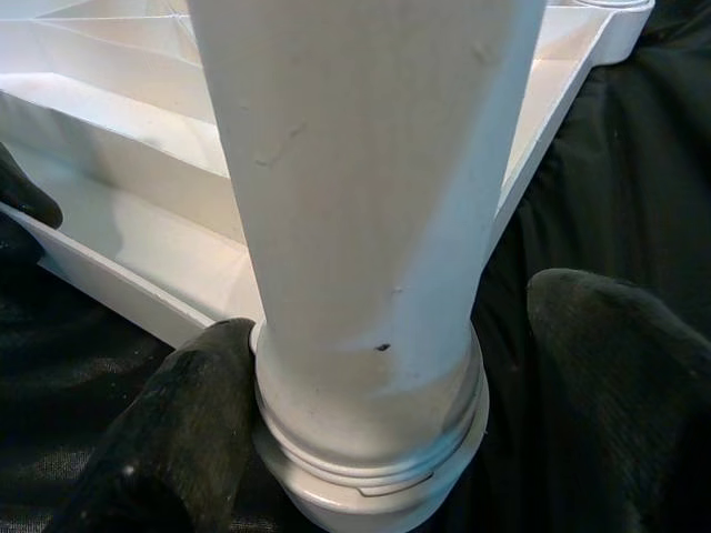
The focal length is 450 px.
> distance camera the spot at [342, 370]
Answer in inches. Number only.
2.7
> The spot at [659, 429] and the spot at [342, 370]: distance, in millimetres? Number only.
45
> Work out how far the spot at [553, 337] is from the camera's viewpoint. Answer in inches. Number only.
3.2
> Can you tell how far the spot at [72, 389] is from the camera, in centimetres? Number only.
13.3
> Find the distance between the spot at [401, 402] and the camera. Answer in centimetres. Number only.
7.1
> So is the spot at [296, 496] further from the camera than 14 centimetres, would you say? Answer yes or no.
no
